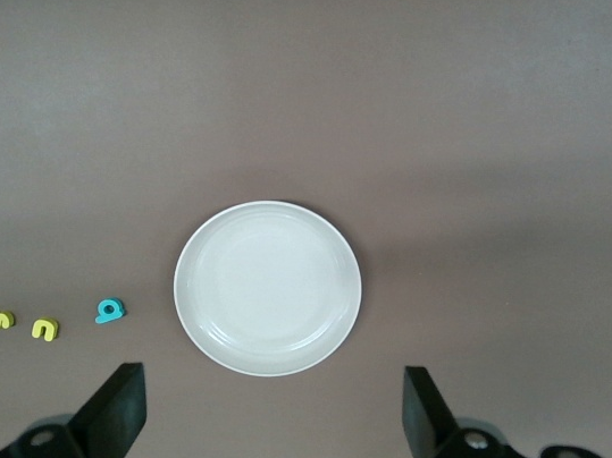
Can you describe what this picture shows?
A round white plate sits on a plain grey-brown surface, with small yellow and blue letter-like pieces to its left and two dark gripper fingers at the bottom edge.
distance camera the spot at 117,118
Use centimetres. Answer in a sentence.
The camera sees the spot at 117,118 at a depth of 44.8cm.
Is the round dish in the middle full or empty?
Empty
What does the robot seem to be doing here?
Possibly moving small letter shapes
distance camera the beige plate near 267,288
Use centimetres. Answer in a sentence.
Relative to the camera, the beige plate near 267,288 sits at a depth of 49.1cm.
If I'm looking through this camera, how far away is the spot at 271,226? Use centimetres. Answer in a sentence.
From the lens, the spot at 271,226 is about 47.3cm away.
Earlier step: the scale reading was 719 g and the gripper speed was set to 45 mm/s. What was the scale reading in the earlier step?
The scale reading was 719 g.
